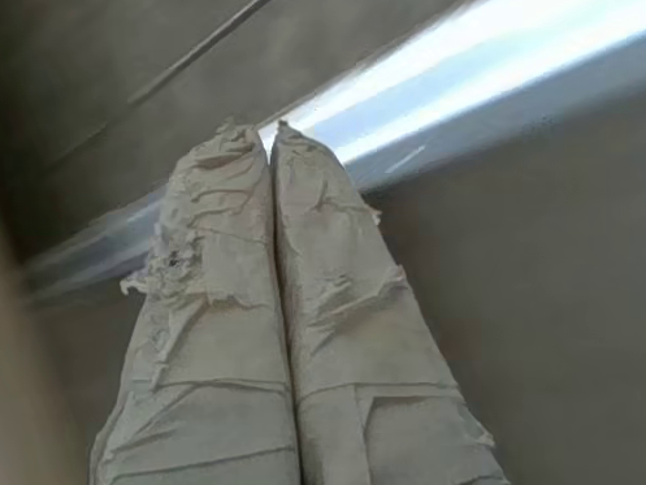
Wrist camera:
the spot at <43, 219> distance from lens (centimeters) ... 65
depth to the spot at <74, 173> (centimeters) ... 59
the spot at <13, 128> depth estimate (centimeters) ... 64
the spot at <245, 21> distance to camera (centimeters) ... 42
the spot at <98, 116> z distance from camera (centimeters) ... 55
closest between the spot at <260, 55> and the spot at <90, 144> ... spot at <260, 55>
